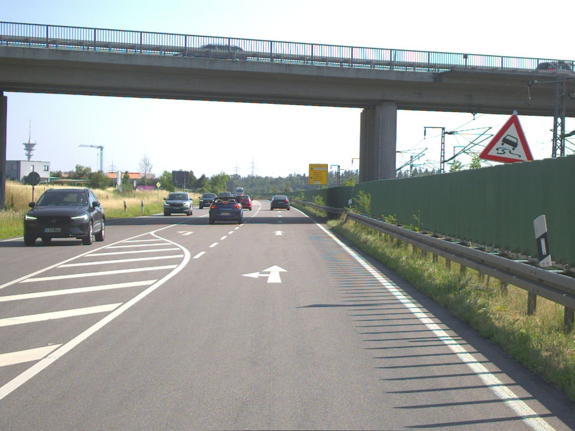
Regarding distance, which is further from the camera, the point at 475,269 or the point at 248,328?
the point at 475,269

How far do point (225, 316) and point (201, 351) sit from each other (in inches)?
136

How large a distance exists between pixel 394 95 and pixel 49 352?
5746 centimetres

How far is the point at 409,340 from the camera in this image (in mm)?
12754

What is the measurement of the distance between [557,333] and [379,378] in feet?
10.8

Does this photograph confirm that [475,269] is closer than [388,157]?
Yes

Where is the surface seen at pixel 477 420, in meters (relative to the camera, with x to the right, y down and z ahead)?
(1.28, 1.36, 8.24)

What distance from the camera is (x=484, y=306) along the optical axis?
1539cm

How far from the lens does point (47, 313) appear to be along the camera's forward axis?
1505 centimetres

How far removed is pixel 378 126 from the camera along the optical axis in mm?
75001

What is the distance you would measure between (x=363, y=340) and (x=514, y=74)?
56.5 metres

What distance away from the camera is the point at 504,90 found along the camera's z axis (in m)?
70.5

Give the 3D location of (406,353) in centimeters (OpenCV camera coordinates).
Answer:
(112, 130, 1163)

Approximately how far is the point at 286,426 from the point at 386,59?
59916 mm

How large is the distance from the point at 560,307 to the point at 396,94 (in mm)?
54576

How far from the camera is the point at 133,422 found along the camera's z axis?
8.11 m

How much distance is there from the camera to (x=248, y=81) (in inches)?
2539

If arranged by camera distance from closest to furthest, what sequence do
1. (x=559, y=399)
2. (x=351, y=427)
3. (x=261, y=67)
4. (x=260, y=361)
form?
(x=351, y=427), (x=559, y=399), (x=260, y=361), (x=261, y=67)

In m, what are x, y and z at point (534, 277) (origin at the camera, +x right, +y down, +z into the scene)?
(2.85, 0.70, 14.13)

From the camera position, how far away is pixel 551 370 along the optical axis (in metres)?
10.4

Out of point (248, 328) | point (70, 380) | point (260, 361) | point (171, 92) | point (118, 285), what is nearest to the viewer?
point (70, 380)

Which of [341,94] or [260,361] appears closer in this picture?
[260,361]

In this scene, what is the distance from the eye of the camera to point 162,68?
6202 cm
